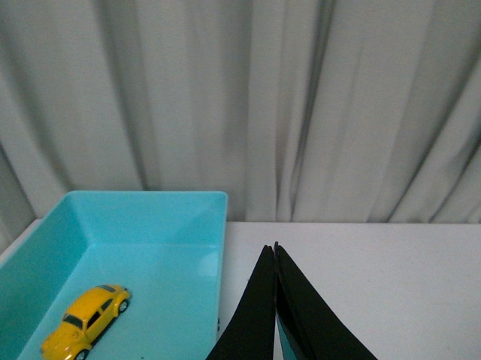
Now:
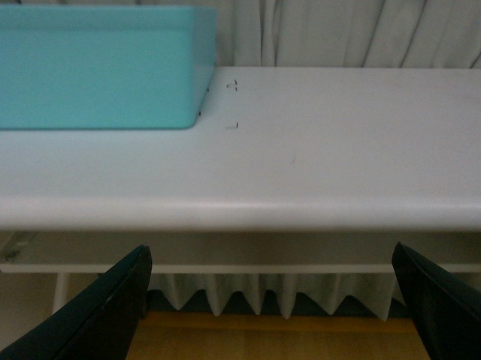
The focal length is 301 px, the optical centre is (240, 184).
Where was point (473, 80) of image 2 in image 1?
out of view
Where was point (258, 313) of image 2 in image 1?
hidden
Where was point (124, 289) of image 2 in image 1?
on the gripper
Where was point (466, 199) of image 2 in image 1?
out of view
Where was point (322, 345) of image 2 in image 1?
out of view
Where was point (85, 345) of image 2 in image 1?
on the gripper
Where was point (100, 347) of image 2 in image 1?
on the gripper
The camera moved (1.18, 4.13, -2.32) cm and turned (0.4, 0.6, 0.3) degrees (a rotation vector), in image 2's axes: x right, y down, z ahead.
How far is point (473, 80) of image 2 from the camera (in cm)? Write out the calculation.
In image 1: out of view, so can't triangulate
Depth by eye ≈ 53.7 cm
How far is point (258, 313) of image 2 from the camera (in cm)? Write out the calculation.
In image 1: hidden, so can't triangulate
Depth by eye ≈ 87.9 cm
